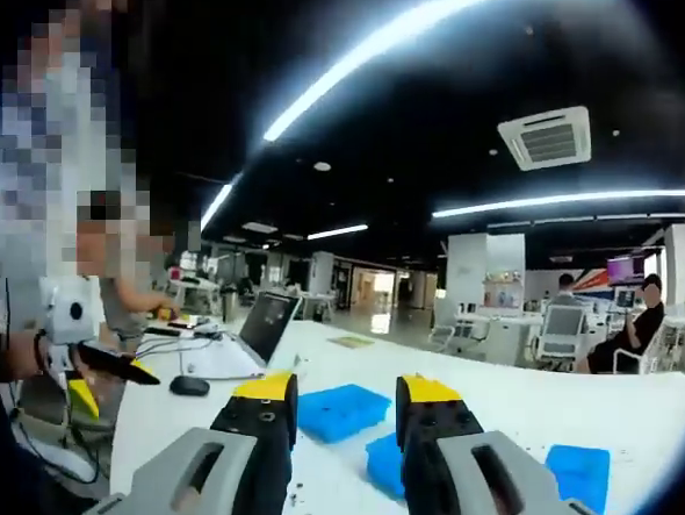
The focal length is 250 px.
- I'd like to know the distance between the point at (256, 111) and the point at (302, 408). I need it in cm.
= 263
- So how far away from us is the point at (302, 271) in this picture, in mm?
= 5016
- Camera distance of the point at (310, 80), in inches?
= 66
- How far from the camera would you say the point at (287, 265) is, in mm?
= 5054
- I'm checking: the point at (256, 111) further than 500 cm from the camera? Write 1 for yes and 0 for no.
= 0
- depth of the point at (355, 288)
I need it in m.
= 4.90
